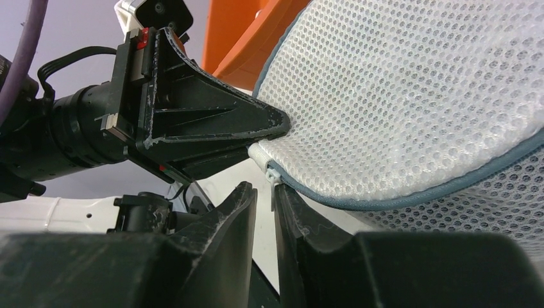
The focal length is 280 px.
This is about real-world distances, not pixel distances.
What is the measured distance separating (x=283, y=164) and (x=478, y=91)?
0.088 m

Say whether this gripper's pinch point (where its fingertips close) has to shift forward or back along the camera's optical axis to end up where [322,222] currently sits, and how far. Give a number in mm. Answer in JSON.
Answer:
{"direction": "back", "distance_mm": 60}

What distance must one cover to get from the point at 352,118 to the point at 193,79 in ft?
0.362

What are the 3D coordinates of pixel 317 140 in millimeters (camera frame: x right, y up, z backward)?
(25, 7, -146)

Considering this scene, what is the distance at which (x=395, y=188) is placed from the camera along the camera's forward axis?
0.348 ft

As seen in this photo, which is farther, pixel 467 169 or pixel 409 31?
pixel 409 31

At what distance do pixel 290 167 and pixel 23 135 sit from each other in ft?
0.620

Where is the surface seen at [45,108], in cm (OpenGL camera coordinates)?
(-15.4, 3.1, -18.9)

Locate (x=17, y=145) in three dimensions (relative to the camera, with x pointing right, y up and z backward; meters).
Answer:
(-0.175, 0.006, -0.191)

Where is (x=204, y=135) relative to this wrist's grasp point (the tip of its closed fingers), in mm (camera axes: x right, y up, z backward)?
(-34, 29, -11)

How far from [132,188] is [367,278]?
2.544 ft

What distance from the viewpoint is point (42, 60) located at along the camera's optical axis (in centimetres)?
55.7

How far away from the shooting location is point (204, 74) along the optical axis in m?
0.184

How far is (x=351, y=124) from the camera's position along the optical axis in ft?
0.464

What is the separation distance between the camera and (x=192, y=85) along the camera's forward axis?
187 millimetres

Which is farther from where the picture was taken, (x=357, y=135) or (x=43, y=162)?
(x=43, y=162)

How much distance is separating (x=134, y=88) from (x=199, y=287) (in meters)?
0.161

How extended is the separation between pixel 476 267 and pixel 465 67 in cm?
11.4

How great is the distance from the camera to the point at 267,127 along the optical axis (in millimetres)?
161

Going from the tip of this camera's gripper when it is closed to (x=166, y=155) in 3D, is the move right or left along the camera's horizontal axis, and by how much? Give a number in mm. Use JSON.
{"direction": "left", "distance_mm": 59}

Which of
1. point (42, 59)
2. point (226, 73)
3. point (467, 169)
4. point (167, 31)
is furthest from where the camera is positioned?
point (42, 59)

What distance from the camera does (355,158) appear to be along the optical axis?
0.126 meters

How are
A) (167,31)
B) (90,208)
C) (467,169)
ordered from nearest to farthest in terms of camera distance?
(467,169) < (167,31) < (90,208)

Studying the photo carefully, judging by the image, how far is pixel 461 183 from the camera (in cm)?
10.5

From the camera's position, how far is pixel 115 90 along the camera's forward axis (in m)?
0.165

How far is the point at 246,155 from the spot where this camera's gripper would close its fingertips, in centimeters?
3.6

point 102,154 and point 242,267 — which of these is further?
point 102,154
